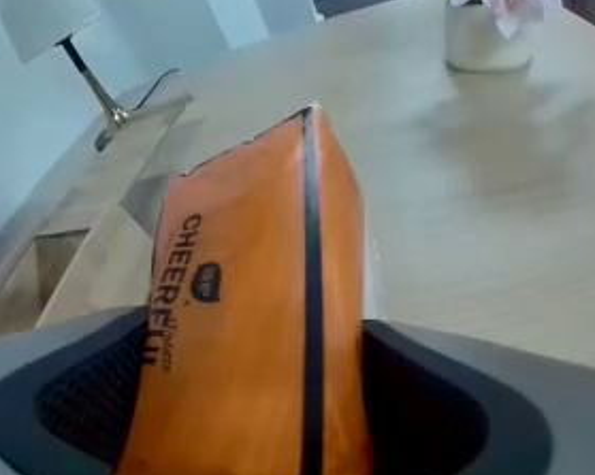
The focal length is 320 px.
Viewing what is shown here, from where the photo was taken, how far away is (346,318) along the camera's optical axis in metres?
0.100

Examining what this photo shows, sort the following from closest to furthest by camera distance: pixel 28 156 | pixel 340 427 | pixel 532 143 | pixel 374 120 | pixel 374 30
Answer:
1. pixel 340 427
2. pixel 532 143
3. pixel 374 120
4. pixel 374 30
5. pixel 28 156

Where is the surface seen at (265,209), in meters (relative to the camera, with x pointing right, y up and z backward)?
(-0.010, 0.009, -0.106)

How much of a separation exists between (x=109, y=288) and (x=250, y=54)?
21.83 inches

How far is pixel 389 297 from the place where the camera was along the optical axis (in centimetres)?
21.3

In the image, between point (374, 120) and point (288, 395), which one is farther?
point (374, 120)

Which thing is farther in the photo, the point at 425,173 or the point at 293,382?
the point at 425,173

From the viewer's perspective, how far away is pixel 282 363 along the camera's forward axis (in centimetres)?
8.9

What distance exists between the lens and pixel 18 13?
0.939 ft

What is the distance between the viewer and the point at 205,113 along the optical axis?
0.475 meters

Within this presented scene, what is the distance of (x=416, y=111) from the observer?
0.309m

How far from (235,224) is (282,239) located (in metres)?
0.017

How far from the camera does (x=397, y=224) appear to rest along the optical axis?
0.796 ft

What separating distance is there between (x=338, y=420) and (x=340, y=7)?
12.486 feet

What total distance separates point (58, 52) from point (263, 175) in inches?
33.28

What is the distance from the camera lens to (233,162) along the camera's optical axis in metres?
0.120

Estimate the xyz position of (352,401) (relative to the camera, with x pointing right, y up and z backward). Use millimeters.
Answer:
(16, -47, -92)

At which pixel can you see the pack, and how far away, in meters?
(242, 382), 0.089 meters
